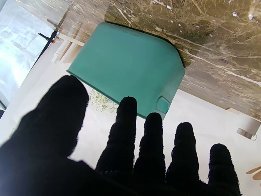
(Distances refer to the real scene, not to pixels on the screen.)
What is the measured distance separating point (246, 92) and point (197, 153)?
1.064 ft

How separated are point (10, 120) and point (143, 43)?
1.154m

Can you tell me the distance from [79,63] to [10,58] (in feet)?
6.851

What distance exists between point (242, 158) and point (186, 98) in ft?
0.938

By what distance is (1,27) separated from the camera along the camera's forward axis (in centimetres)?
208.1

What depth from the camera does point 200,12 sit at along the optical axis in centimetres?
17.0

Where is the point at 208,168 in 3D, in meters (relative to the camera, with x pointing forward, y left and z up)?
(0.506, -0.278, -0.253)

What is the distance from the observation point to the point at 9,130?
3.335 ft

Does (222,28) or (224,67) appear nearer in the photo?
(222,28)

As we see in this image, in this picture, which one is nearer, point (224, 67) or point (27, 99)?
point (224, 67)

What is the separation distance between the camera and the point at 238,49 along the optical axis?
0.624 ft

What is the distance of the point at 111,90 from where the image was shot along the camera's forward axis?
278mm

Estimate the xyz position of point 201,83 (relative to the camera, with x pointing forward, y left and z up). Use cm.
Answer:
(39.3, -19.4, 4.1)

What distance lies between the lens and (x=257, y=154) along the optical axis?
1.496 ft

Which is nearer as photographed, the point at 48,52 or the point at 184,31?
the point at 184,31

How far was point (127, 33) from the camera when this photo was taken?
307mm

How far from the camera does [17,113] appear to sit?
1032 millimetres
